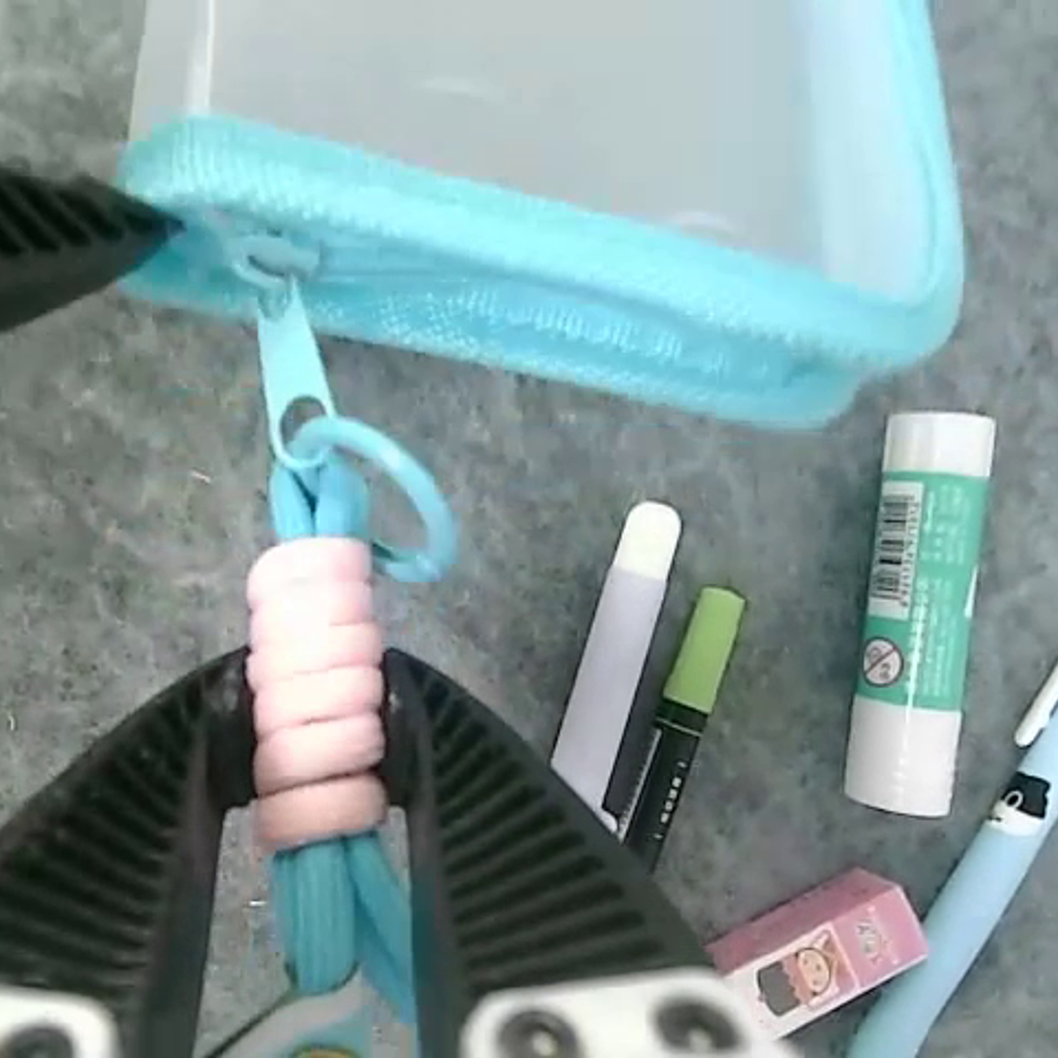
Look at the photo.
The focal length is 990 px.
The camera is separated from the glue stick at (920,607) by 20.1 cm.
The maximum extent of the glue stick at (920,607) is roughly 8.1 cm.
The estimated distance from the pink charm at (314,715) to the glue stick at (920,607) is 14.3 cm.
